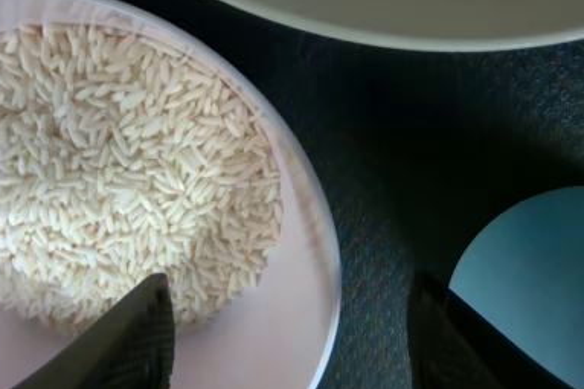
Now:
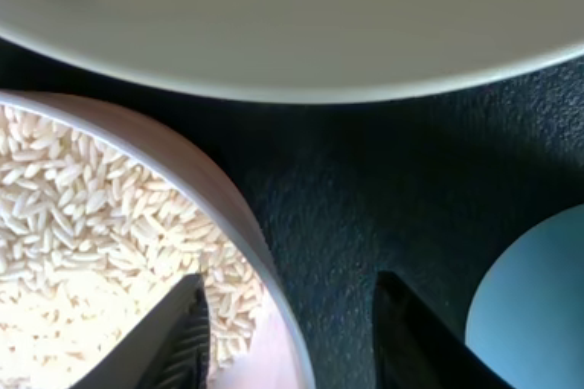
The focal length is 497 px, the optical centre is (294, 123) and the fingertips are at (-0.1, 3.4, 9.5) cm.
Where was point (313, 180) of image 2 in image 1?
[336, 139]
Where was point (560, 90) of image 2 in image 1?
[556, 87]
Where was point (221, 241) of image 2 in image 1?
[252, 180]
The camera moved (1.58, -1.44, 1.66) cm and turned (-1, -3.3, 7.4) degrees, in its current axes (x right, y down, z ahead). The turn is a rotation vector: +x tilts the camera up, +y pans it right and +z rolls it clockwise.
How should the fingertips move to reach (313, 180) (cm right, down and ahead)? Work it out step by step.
Same point in image 1: (336, 139)
Lens distortion: small
Without the rotation = (336, 139) rotated by (1, 3.3, -7.4) degrees = (366, 123)
Disparity in y = 123 − 180 = -57 px
Pixels from centre = 123 − 123 = 0 px
Depth = (focal length × move down − pixels from centre × move ahead) ÷ disparity = (497 × (-1.44) − 0 × 1.66) ÷ (-57) = (-715.68 − 0) ÷ (-57) = -715.68 ÷ (-57) = 12.6 cm
Right of the camera = (x − centre x) × depth ÷ focal length = (313 − 294) × 12.6 ÷ 497 = 0.5 cm
Down from the camera = (y − centre y) × depth ÷ focal length = (180 − 123) × 12.6 ÷ 497 = 1.4 cm
Offset = (right, down, depth) − fingertips = (0.5, 1.4, 12.6) − (-0.1, 3.4, 9.5) = (0.6, -2.0, 3.1) cm
Between the fingers? no
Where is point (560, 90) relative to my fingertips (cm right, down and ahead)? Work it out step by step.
Same point in image 1: (556, 87)
Lens distortion: small
Without the rotation = (556, 87) rotated by (1, 3.3, -7.4) degrees = (587, 40)
Disparity in y = 40 − 90 = -50 px
Pixels from centre = 40 − 123 = -83 px
Depth = (focal length × move down − pixels from centre × move ahead) ÷ disparity = (497 × (-1.44) − (-83) × 1.66) ÷ (-50) = (-715.68 − (-137.78)) ÷ (-50) = -577.9 ÷ (-50) = 11.6 cm
Right of the camera = (x − centre x) × depth ÷ focal length = (560 − 294) × 11.6 ÷ 497 = 6.2 cm
Down from the camera = (y − centre y) × depth ÷ focal length = (90 − 123) × 11.6 ÷ 497 = -0.8 cm
Offset = (right, down, depth) − fingertips = (6.2, -0.8, 11.6) − (-0.1, 3.4, 9.5) = (6.3, -4.2, 2.1) cm
Between the fingers? no
